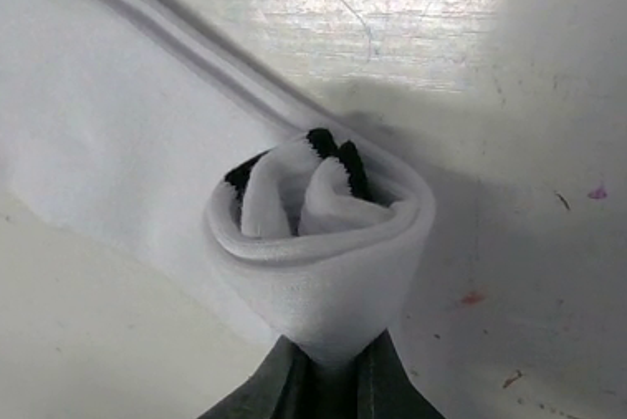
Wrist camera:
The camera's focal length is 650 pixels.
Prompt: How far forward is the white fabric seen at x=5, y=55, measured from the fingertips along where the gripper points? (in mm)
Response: about 47 millimetres

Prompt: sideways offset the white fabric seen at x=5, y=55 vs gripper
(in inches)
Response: left 3.0 inches

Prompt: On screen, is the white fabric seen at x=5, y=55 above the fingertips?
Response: yes

